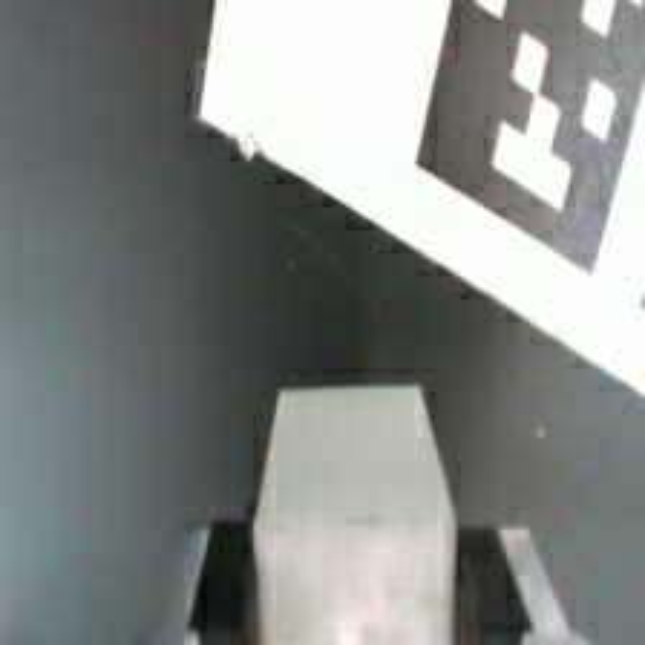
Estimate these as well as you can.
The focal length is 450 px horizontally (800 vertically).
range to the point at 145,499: 0.128 m.
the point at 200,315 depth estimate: 0.120 m.
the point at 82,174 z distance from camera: 0.116 m.
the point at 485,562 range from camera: 0.076 m.
